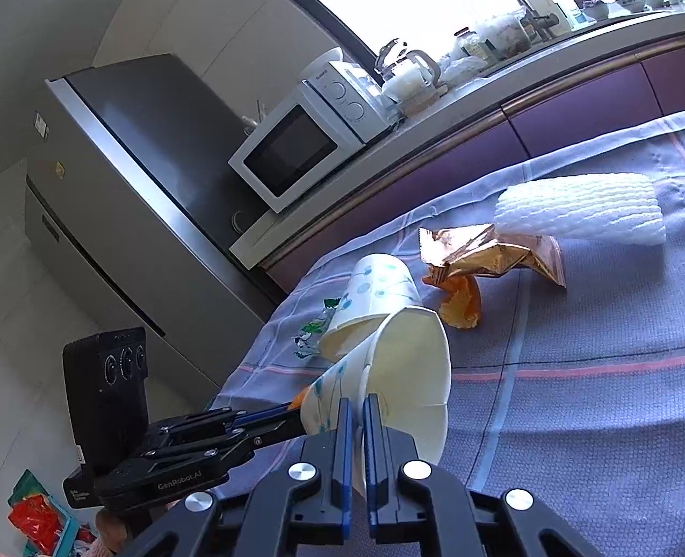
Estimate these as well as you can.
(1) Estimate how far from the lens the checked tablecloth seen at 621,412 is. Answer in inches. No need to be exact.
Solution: Looks like 4 inches.
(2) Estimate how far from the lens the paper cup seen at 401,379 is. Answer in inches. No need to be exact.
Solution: Looks like 6 inches.
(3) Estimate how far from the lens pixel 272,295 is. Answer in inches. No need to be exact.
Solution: Looks like 38 inches.
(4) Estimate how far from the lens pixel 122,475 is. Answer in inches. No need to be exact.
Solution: Looks like 5 inches.
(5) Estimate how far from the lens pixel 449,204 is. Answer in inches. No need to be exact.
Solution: Looks like 14 inches.
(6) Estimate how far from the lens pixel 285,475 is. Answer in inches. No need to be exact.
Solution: Looks like 3 inches.
